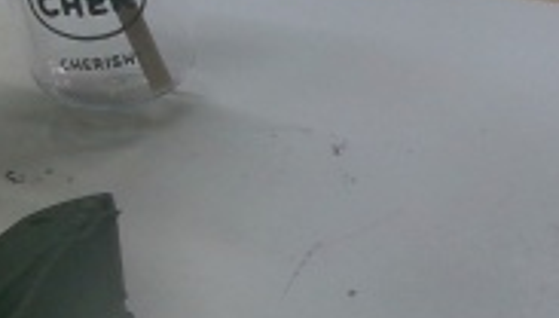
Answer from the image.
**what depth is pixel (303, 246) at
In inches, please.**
8.7 in

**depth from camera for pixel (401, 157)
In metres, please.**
0.264 m

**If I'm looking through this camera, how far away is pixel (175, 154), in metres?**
0.283 m

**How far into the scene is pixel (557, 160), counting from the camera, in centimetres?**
24.9 cm

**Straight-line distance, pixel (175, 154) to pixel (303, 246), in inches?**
3.4 in

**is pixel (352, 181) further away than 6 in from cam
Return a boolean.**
true

